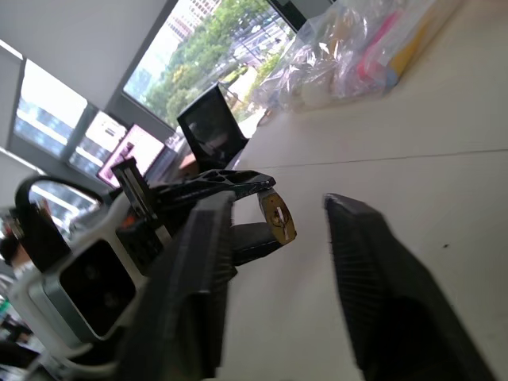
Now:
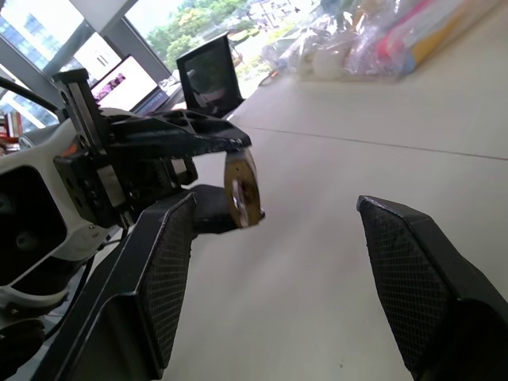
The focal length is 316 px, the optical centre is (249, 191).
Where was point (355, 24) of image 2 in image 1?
[331, 52]
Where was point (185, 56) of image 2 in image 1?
[184, 113]
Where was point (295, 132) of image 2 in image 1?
[301, 164]
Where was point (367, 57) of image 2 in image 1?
[351, 80]
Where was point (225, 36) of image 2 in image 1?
[217, 86]
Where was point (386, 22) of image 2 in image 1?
[360, 45]
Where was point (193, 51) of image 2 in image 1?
[191, 107]
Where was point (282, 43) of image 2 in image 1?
[269, 83]
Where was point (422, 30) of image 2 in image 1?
[394, 46]
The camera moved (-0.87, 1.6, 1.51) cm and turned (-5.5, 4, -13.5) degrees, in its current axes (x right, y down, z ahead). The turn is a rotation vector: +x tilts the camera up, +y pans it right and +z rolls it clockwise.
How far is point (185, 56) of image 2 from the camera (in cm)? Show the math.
Same point in image 1: (184, 113)
Lens distortion: small
With the camera's turn undone = (184, 113) rotated by (5.5, -4, 13.5) degrees = (183, 62)
Disparity in y = 62 - 56 = 6 px, too small to triangulate
Depth ≈ 109.9 cm
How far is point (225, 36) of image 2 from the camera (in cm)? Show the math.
Same point in image 1: (217, 86)
Lens distortion: small
With the camera's turn undone = (217, 86) rotated by (5.5, -4, 13.5) degrees = (223, 43)
Disparity in y = 43 - 36 = 7 px, too small to triangulate
Depth ≈ 97.8 cm
